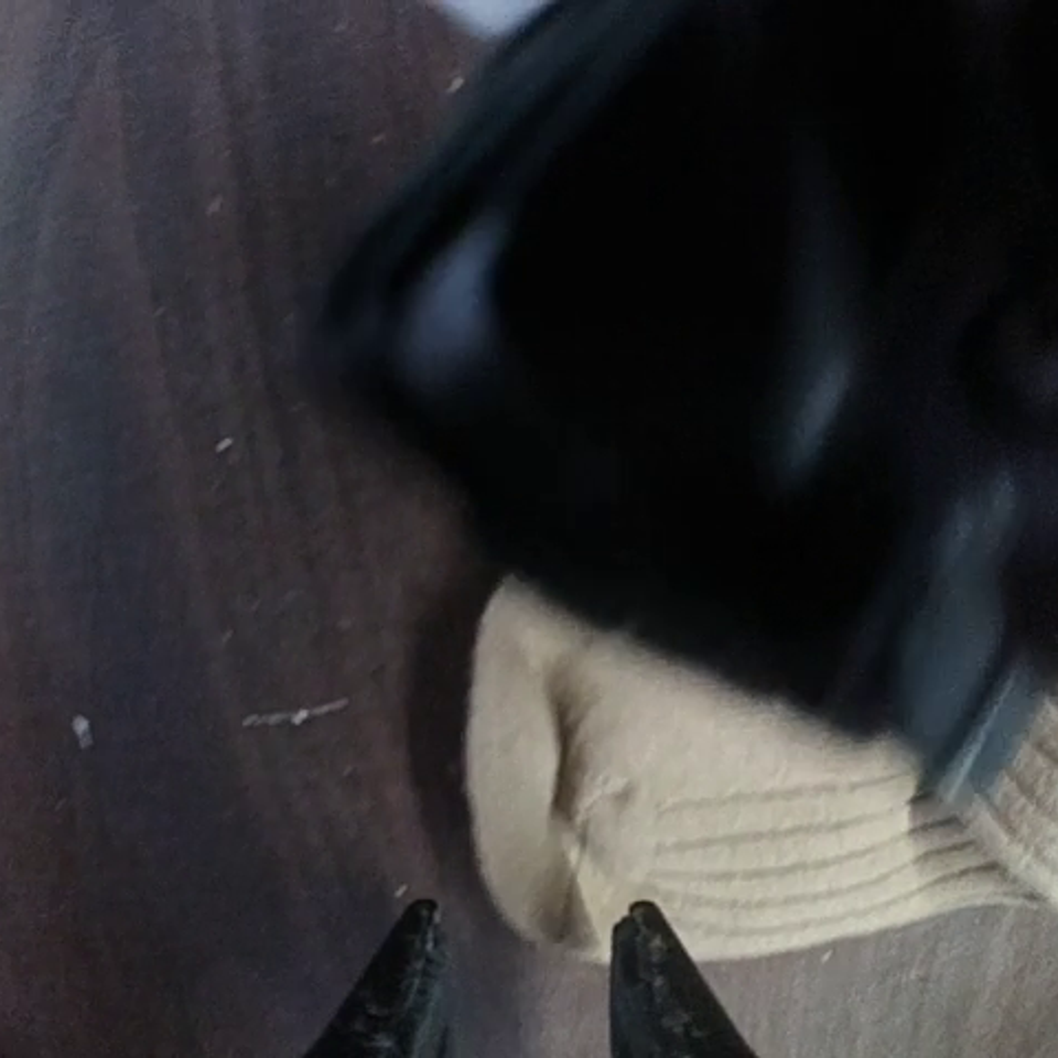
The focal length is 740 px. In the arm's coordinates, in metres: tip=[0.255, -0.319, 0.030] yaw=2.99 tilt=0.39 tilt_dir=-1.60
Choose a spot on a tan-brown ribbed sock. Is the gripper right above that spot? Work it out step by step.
Tan-brown ribbed sock: at (629, 781)
Spot straight below the gripper: (538, 866)
Error right in the image ≈ 0.015 m
Error up in the image ≈ 0.015 m
Image right, in the arm's axes = (cos(yaw), sin(yaw)) = (cos(2.99), sin(2.99)) = (-0.989, 0.151)
Image up, in the arm's axes = (-sin(yaw), cos(yaw)) = (-0.151, -0.989)
Move = error right × image right + error up × image up = 0.015 × (-0.989, 0.151) + 0.015 × (-0.151, -0.989) = (-0.017, -0.013) m
New position = tip + move = (0.255, -0.319) + (-0.017, -0.013) = (0.238, -0.332) m
Distance to move = √((-0.017)² + (-0.013)²) = 0.021 m
Lined up (within 0.02 m)? 0.021 ≥ 0.02, so no
